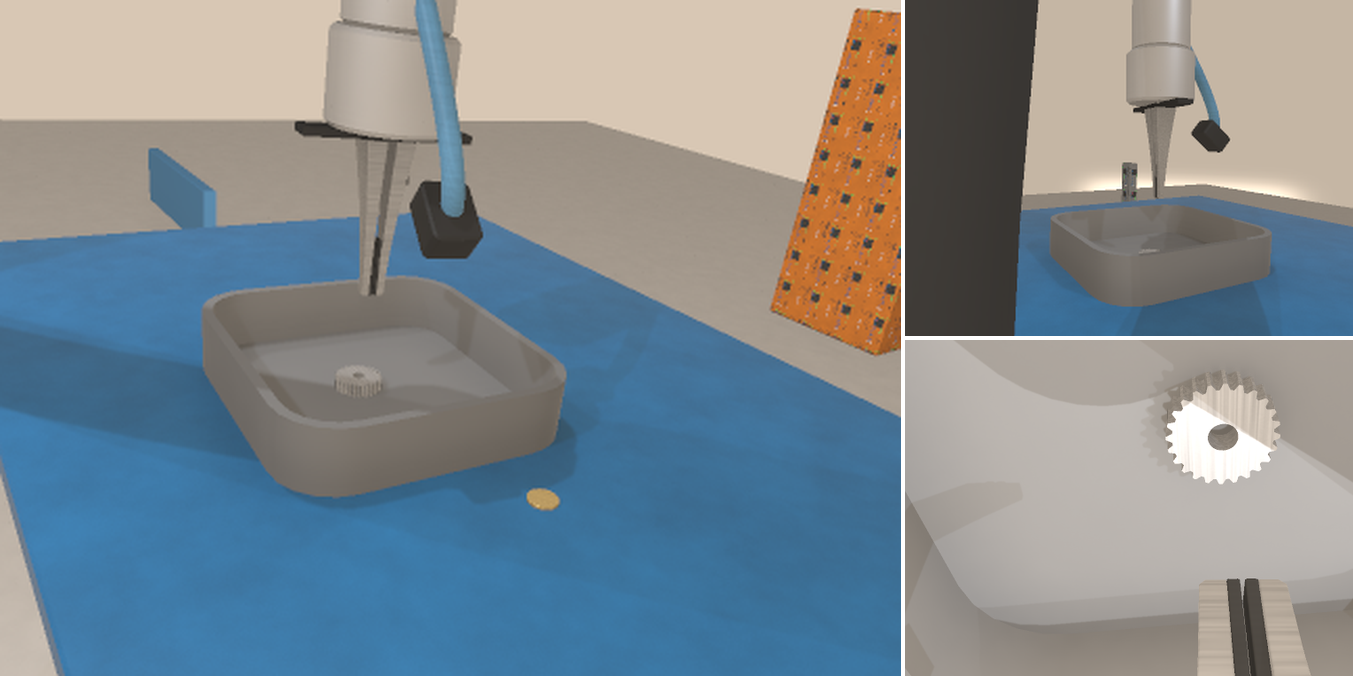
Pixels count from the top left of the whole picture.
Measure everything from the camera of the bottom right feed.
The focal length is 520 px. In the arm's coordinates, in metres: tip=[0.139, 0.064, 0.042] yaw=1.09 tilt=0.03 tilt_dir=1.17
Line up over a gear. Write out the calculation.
Gear: pixel (1213, 410)
Spot straight below the gripper: (1216, 416)
Offset right in the image ≈ 0.000 m
Offset up in the image ≈ 0.002 m
Image right, in the arm's axes = (cos(yaw), sin(yaw)) = (cos(1.09), sin(1.09)) = (0.462, 0.887)
Image up, in the arm's axes = (-sin(yaw), cos(yaw)) = (-0.887, 0.462)
Move = offset right × image right + offset up × image up = 0.000 × (0.462, 0.887) + 0.002 × (-0.887, 0.462) = (-0.002, 0.001) m
Target = tip + move = (0.139, 0.064) + (-0.002, 0.001) = (0.137, 0.065) m
Length of the move = √((-0.002)² + 0.001²) = 0.002 m
Lined up before the move (within 0.02 m)? 0.002 < 0.02, so yes
